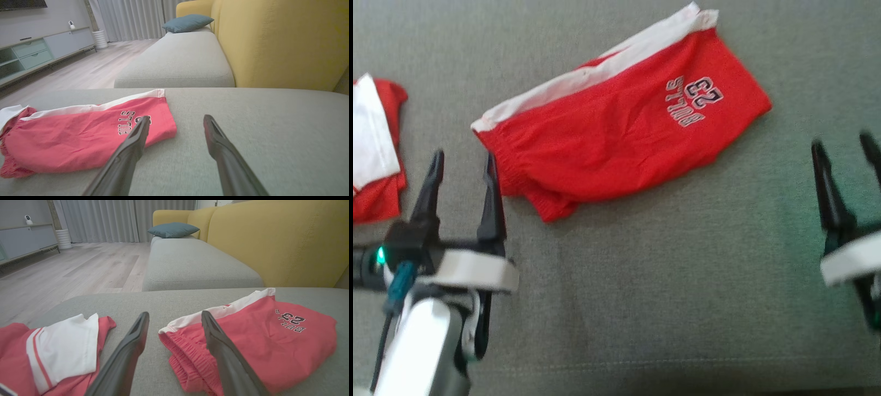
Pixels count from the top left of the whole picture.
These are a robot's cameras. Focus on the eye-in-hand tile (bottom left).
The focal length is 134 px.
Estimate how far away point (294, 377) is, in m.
0.140
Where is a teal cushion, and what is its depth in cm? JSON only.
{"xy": [173, 229], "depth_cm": 150.3}
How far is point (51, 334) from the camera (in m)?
0.206
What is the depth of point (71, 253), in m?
2.358
